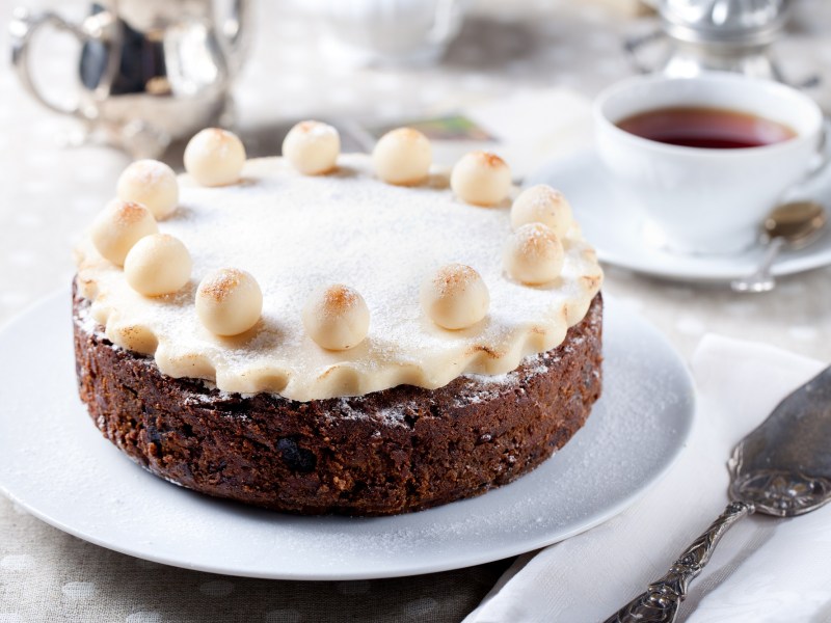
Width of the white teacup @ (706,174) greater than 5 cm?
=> Yes
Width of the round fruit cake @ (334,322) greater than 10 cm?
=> Yes
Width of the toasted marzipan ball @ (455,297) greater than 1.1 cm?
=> Yes
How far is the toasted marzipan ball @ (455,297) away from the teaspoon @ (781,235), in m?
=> 0.261 m
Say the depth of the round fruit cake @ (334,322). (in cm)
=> 55.4 cm
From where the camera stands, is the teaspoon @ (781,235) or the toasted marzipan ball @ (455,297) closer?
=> The toasted marzipan ball
